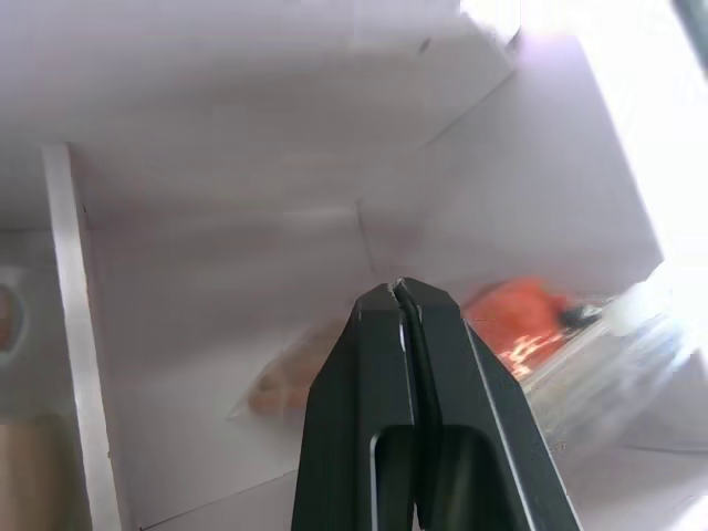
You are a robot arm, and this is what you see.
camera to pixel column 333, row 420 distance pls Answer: Around 6.0 cm.
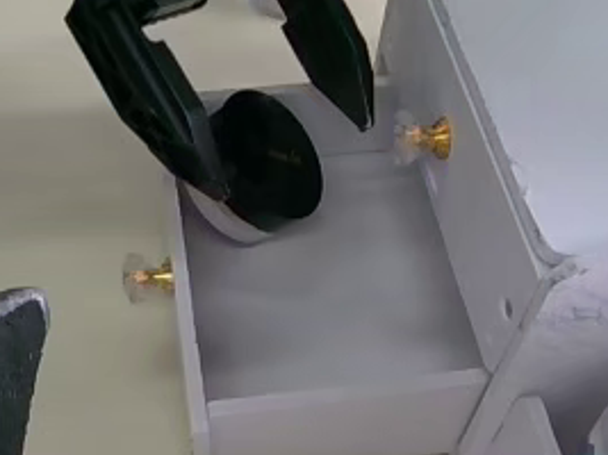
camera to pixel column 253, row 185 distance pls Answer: Around 31.8 cm.
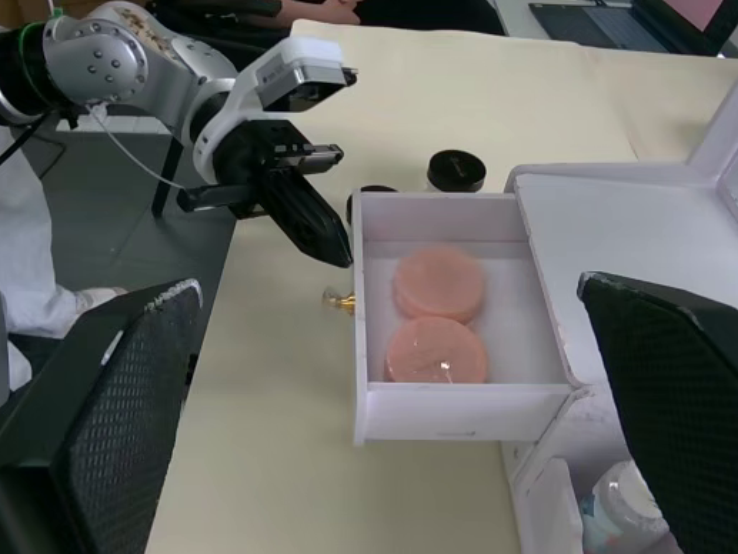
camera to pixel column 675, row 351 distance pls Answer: Around 7.8 cm.
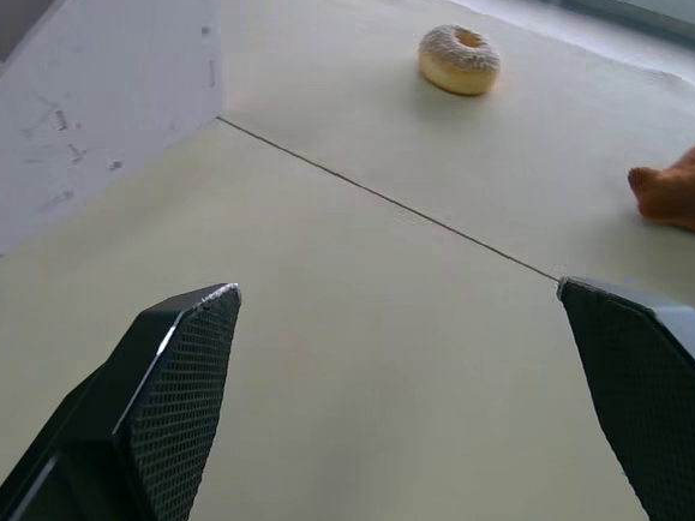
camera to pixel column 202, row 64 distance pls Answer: Around 32.1 cm.
